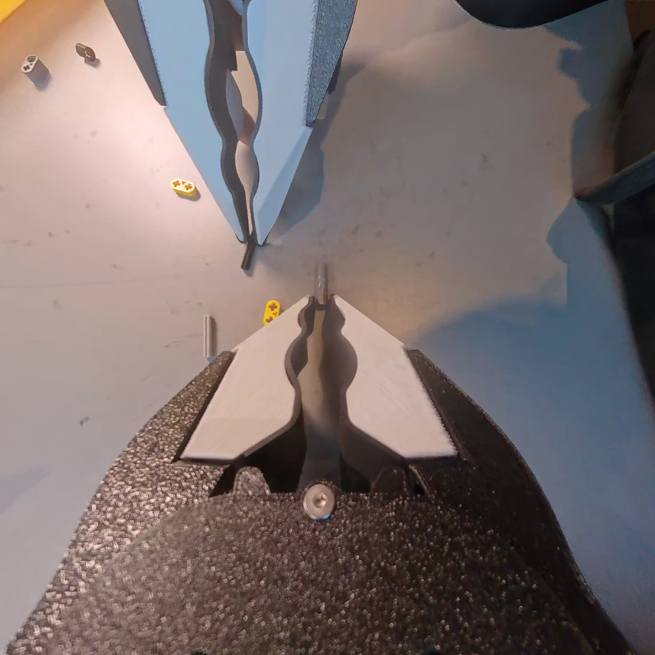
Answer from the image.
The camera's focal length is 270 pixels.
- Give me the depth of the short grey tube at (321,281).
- 6.1 inches
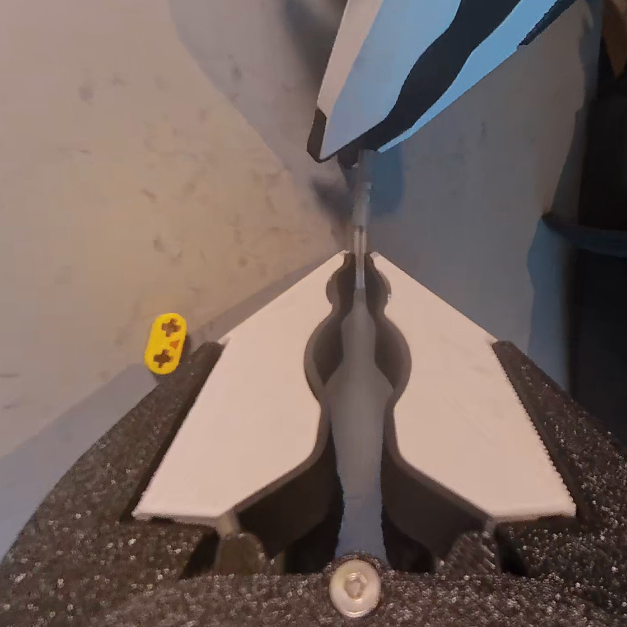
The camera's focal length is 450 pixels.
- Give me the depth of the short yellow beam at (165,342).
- 4.8 inches
